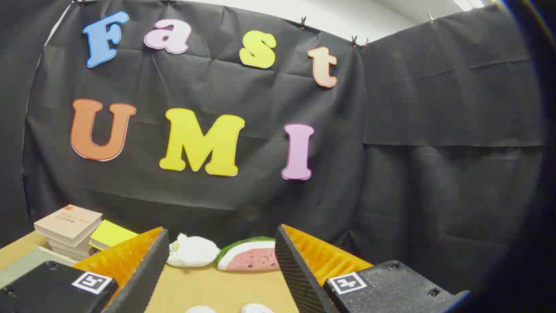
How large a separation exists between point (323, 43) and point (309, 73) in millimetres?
336

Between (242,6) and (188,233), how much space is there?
4.757 ft

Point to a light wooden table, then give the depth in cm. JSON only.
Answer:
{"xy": [185, 291], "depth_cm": 46.6}

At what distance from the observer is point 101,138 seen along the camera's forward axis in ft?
2.264

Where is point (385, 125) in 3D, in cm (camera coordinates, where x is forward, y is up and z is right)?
(119.7, 19.4, 66.8)

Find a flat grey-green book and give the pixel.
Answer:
(19,269)

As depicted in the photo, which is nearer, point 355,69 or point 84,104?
point 84,104

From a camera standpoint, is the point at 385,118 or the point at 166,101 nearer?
the point at 166,101

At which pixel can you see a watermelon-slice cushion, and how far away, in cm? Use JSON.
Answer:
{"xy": [250, 255], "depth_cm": 65.6}

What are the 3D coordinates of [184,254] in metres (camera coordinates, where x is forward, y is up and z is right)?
(0.586, -0.371, -0.276)

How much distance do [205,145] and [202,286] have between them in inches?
25.27

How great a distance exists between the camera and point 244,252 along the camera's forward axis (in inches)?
25.62

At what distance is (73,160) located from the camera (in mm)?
624

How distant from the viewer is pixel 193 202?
85.3 cm

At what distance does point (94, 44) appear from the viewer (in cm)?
63.7

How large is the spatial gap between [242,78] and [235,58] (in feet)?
0.444

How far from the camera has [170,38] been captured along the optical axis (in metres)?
0.816

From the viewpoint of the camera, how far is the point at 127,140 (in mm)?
742

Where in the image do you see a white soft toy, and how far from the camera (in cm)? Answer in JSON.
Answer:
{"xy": [192, 251], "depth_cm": 60.6}

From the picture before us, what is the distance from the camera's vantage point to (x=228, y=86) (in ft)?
3.098

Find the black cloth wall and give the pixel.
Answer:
(428, 196)

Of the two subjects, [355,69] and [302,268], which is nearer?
[302,268]
